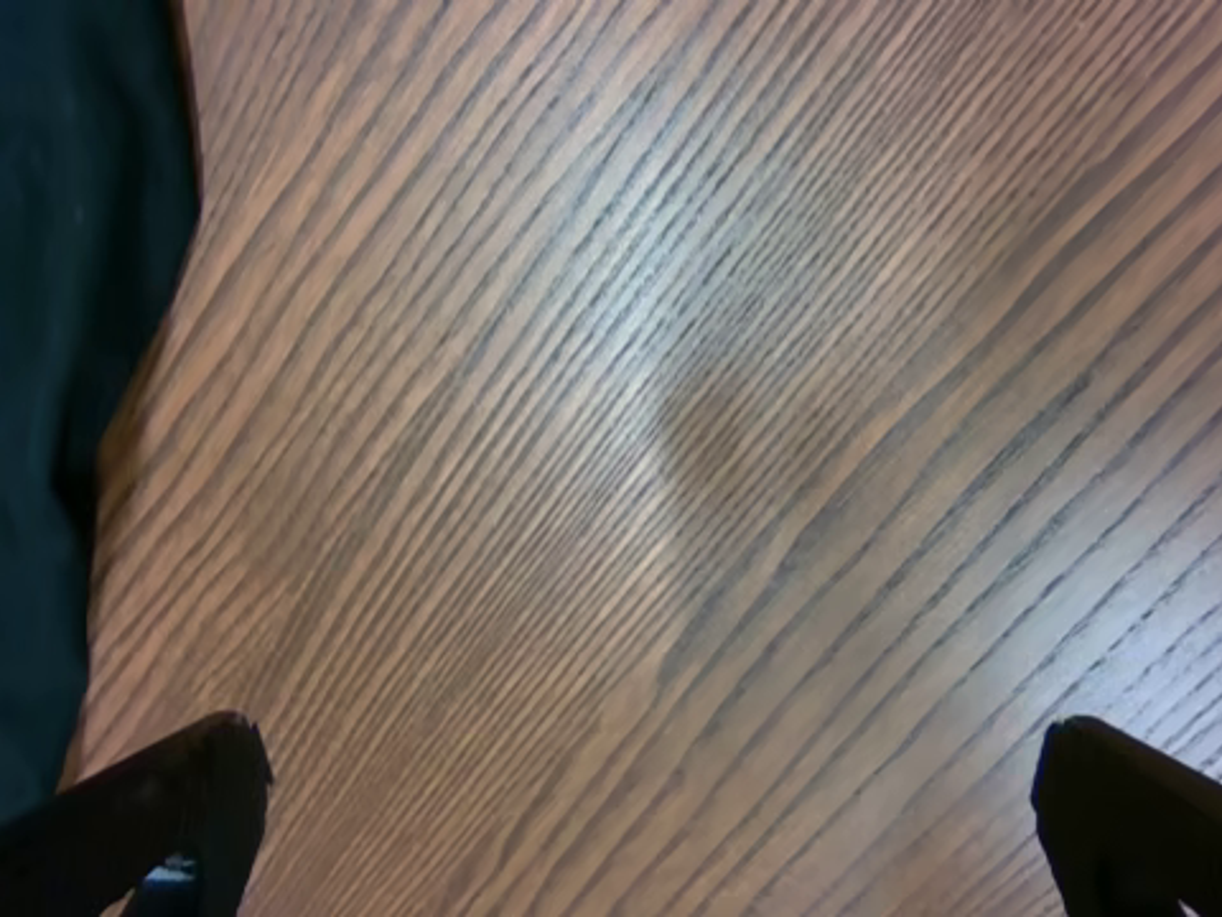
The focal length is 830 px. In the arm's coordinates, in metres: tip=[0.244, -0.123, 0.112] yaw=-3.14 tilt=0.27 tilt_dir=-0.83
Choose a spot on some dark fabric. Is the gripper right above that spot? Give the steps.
Dark fabric: pixel (21, 192)
Going straight down, the gripper lands at: (739, 486)
Offset right in the picture ~ -0.210 m
Offset up in the picture ~ 0.075 m
Picture right, in the arm's axes = (cos(yaw), sin(yaw)) = (cos(-3.14), sin(-3.14)) = (-1.000, -0.002)
Picture up, in the arm's axes = (-sin(yaw), cos(yaw)) = (0.002, -1.000)
Move = offset right * picture right + offset up * picture up = -0.210 * (-1.000, -0.002) + 0.075 * (0.002, -1.000) = (0.210, -0.075) m
New position = tip + move = (0.244, -0.123) + (0.210, -0.075) = (0.454, -0.198) m
Distance to move = sqrt(0.210**2 + (-0.075)**2) = 0.223 m
Lined up (within 0.02 m)? 0.223 >= 0.02, so no
